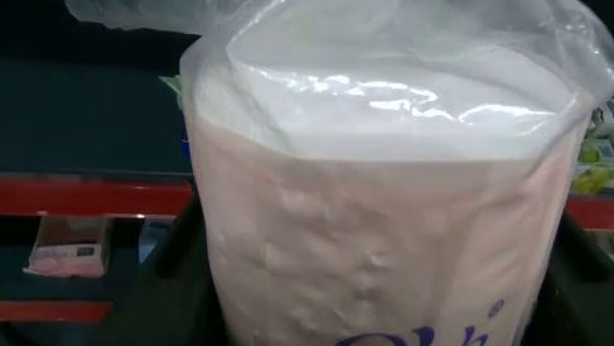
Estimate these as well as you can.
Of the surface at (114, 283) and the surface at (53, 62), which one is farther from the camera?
The surface at (114, 283) is farther.
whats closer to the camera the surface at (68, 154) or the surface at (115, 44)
It looks like the surface at (68, 154) is nearer.
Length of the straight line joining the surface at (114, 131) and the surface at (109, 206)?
They're about 72 mm apart.
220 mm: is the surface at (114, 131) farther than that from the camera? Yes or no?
Yes
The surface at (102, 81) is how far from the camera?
That's 435 mm.
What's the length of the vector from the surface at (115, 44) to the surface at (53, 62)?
roughly 62 mm
